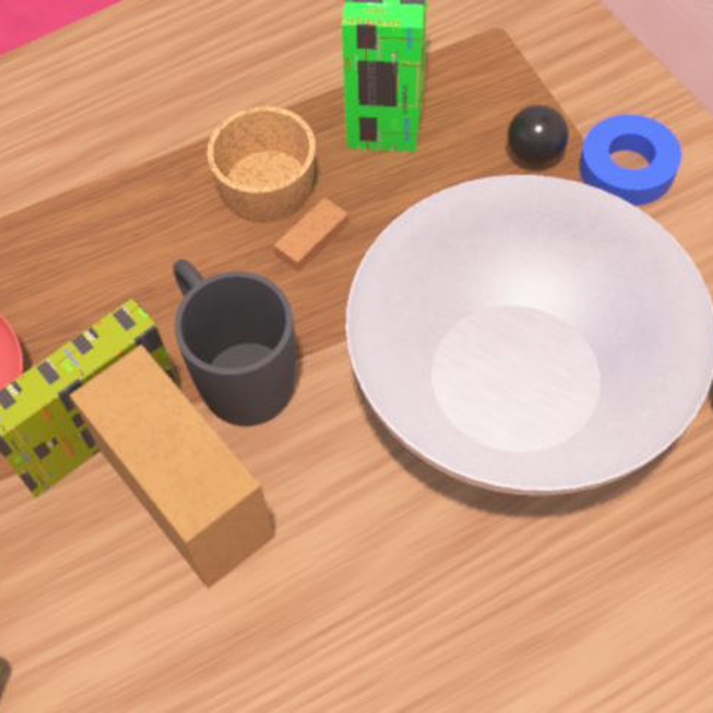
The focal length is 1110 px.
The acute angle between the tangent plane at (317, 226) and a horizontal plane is 0°.
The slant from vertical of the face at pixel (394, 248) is 22°.
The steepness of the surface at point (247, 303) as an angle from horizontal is 88°.
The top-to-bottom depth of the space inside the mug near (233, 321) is 0.078m.
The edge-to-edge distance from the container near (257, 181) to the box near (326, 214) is 0.011m.
